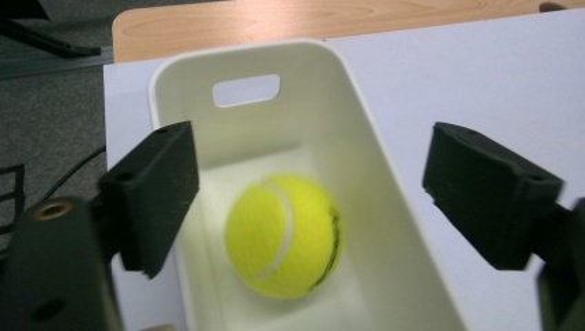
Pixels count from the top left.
Estimate the tennis ball's real width, not how big it looks in the image. ~6 centimeters
